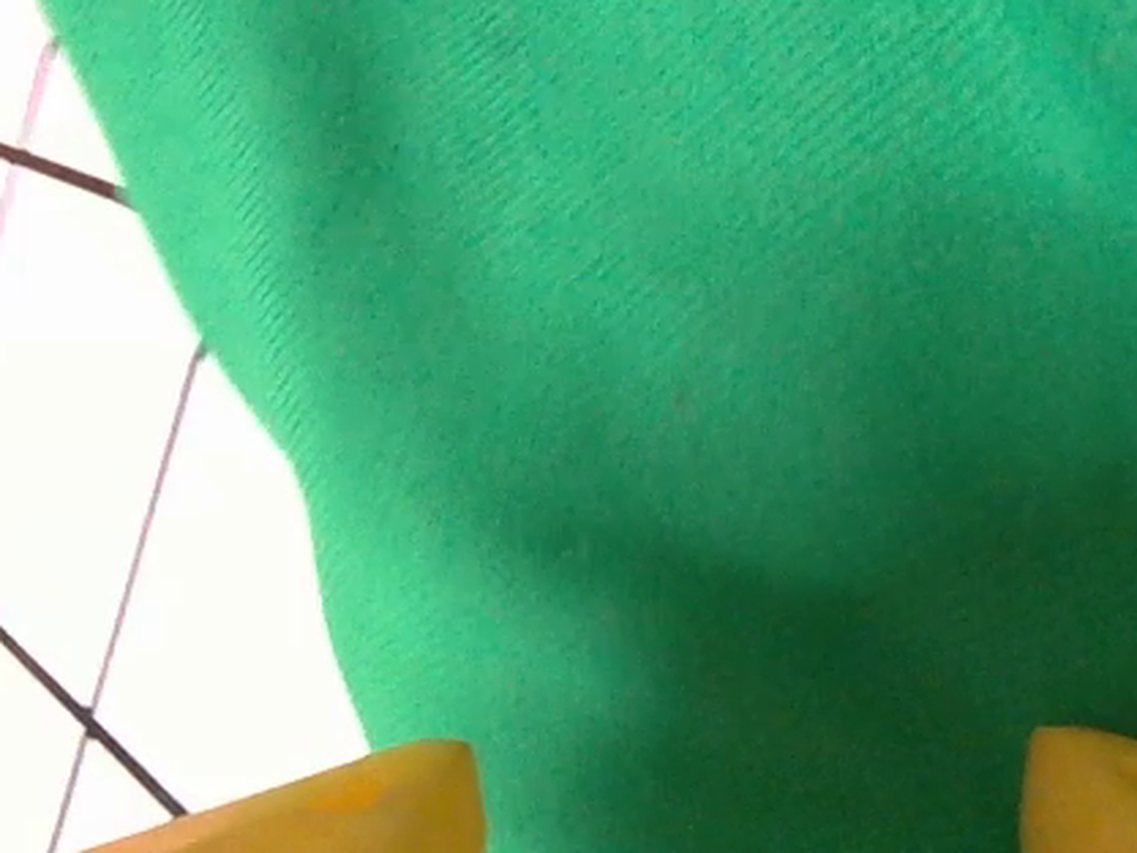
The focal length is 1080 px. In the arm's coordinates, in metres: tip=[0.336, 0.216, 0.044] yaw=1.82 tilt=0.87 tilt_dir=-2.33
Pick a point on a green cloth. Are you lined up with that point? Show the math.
Green cloth: at (873, 254)
Going straight down, the gripper lands at: (811, 779)
Offset right in the picture ≈ 0.016 m
Offset up in the picture ≈ 0.046 m
Picture right, in the arm's axes = (cos(yaw), sin(yaw)) = (cos(1.82), sin(1.82)) = (-0.247, 0.969)
Picture up, in the arm's axes = (-sin(yaw), cos(yaw)) = (-0.969, -0.247)
Move = offset right * picture right + offset up * picture up = 0.016 * (-0.247, 0.969) + 0.046 * (-0.969, -0.247) = (-0.049, 0.004) m
Goal = tip + move = (0.336, 0.216) + (-0.049, 0.004) = (0.287, 0.220) m
Length of the move = sqrt((-0.049)^2 + 0.004^2) = 0.049 m
Lined up (within 0.02 m)? 0.049 >= 0.02, so no
